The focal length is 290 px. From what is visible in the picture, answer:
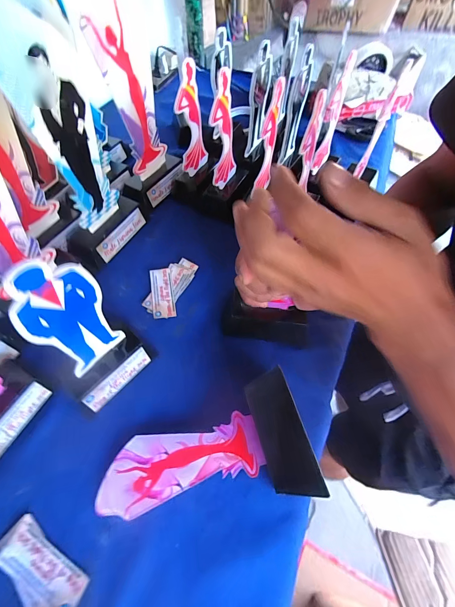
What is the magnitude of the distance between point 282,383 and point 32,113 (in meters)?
0.367

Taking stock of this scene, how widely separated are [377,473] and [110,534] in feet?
1.559

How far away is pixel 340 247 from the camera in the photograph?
0.174 meters

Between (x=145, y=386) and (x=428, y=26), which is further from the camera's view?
(x=428, y=26)

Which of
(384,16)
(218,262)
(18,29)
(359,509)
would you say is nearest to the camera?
(18,29)

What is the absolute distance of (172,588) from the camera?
26.5cm

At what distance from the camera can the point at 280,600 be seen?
0.271 meters

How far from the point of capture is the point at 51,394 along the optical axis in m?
0.327

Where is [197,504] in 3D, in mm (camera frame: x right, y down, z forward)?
(-32, 185, 292)

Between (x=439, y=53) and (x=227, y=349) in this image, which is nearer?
(x=227, y=349)

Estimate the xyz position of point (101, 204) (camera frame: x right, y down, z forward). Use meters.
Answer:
(-0.190, -0.150, 0.396)

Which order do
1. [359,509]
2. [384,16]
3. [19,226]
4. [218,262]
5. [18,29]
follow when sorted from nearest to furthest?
[18,29]
[19,226]
[218,262]
[359,509]
[384,16]

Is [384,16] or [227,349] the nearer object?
[227,349]

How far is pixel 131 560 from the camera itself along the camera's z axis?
0.271 m

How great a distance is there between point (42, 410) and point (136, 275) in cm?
20.3

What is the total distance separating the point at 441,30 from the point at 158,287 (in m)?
2.558

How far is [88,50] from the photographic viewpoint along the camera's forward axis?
11.42 inches

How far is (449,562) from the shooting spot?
18.33 inches

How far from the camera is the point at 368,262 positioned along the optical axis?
0.178 metres

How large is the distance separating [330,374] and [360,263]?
7.99 inches

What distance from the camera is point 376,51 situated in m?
0.525

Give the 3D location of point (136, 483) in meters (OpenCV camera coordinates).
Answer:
(-0.092, 0.170, 0.292)

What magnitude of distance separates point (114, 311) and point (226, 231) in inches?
8.53
